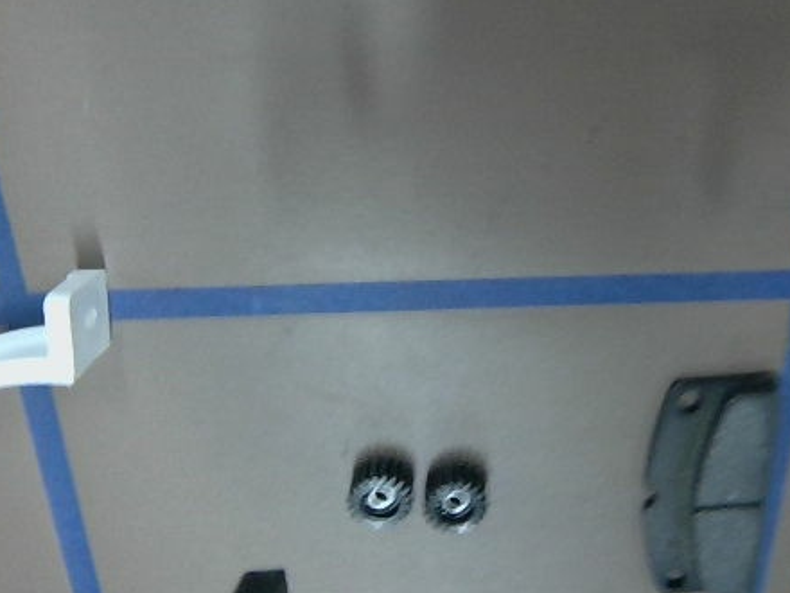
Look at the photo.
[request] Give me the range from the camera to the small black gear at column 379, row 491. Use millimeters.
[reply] 279 mm
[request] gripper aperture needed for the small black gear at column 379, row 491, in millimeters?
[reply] 21 mm
